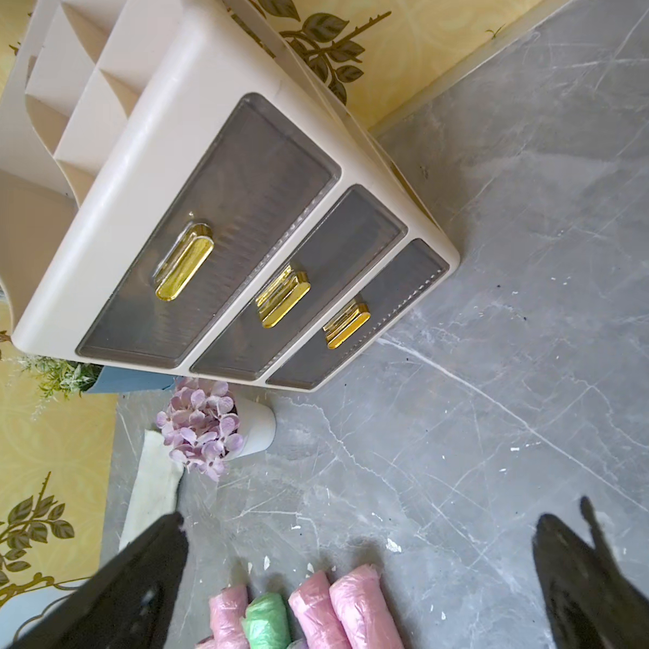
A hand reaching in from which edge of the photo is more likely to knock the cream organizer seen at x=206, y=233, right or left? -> Left.
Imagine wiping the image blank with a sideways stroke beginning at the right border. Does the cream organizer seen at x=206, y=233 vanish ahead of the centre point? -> No.
